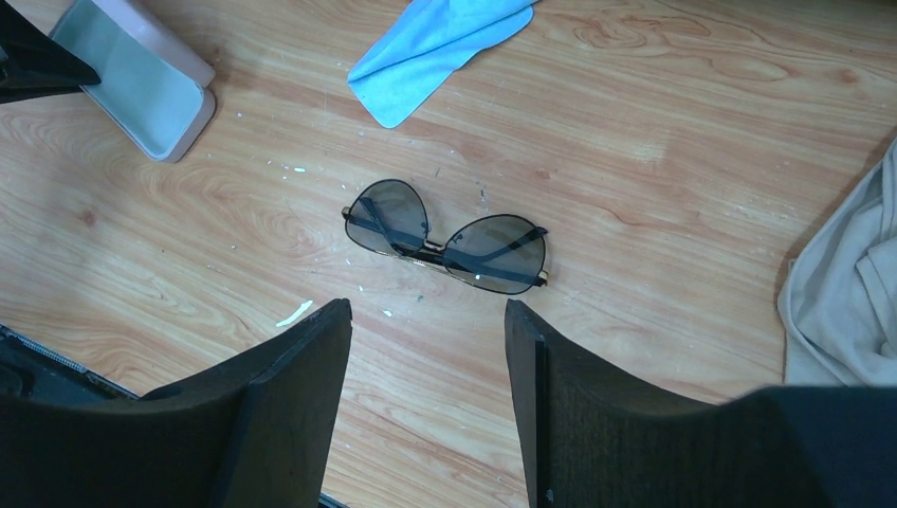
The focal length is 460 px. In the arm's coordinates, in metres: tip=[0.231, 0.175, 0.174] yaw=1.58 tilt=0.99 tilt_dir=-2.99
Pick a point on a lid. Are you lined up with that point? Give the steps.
Lid: pixel (191, 66)
Where the gripper would land if lowered vertically: (486, 305)
Offset right in the image ≈ -0.212 m
Offset up in the image ≈ 0.174 m
Image right, in the arm's axes = (cos(yaw), sin(yaw)) = (cos(1.58), sin(1.58)) = (-0.009, 1.000)
Image up, in the arm's axes = (-sin(yaw), cos(yaw)) = (-1.000, -0.009)
Move = offset right × image right + offset up × image up = -0.212 × (-0.009, 1.000) + 0.174 × (-1.000, -0.009) = (-0.172, -0.214) m
Goal = tip + move = (0.231, 0.175) + (-0.172, -0.214) = (0.059, -0.039) m
Distance to move = √((-0.172)² + (-0.214)²) = 0.275 m
Lined up (within 0.02 m)? 0.275 ≥ 0.02, so no
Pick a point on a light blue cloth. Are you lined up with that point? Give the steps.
Light blue cloth: pixel (443, 31)
Where the gripper would land if lowered vertically: (486, 305)
Offset right in the image ≈ -0.026 m
Offset up in the image ≈ 0.188 m
Image right, in the arm's axes = (cos(yaw), sin(yaw)) = (cos(1.58), sin(1.58)) = (-0.009, 1.000)
Image up, in the arm's axes = (-sin(yaw), cos(yaw)) = (-1.000, -0.009)
Move = offset right × image right + offset up × image up = -0.026 × (-0.009, 1.000) + 0.188 × (-1.000, -0.009) = (-0.188, -0.028) m
Goal = tip + move = (0.231, 0.175) + (-0.188, -0.028) = (0.043, 0.147) m
Distance to move = √((-0.188)² + (-0.028)²) = 0.190 m
Lined up (within 0.02 m)? 0.190 ≥ 0.02, so no
